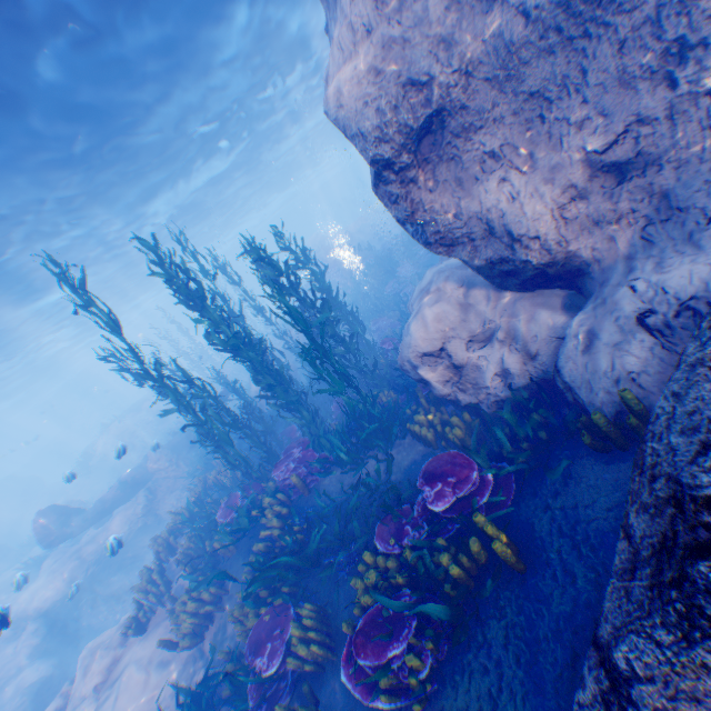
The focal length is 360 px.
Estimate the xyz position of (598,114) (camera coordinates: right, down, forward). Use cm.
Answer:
(339, -336, 496)

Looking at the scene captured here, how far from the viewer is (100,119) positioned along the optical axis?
471 inches

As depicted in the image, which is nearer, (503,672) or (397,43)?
(503,672)

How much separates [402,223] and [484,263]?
1632 millimetres

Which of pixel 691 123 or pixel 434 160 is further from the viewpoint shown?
pixel 434 160

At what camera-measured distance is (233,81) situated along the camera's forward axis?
15.7m

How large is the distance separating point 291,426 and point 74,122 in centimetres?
1196

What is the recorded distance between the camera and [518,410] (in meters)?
6.10

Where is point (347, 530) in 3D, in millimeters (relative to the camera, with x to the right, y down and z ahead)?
(-161, 3391, 6891)

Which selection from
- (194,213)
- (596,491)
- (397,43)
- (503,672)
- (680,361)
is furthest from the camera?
(194,213)

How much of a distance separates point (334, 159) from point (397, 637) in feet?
208

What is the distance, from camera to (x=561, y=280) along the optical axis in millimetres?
5812

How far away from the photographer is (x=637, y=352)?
14.6 feet

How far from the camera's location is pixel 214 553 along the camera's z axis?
31.3 feet

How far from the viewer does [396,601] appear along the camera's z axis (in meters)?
4.66

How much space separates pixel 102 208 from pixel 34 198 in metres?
4.57

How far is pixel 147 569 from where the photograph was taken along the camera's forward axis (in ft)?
36.5

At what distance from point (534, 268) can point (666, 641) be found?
15.3 feet

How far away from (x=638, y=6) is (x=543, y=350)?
4427 mm

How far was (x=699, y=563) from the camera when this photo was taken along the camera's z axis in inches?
92.0

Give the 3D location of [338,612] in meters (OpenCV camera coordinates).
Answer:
(-0.31, 4.56, 6.30)

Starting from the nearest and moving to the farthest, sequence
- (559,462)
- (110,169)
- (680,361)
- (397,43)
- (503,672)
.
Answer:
(680,361), (503,672), (559,462), (397,43), (110,169)
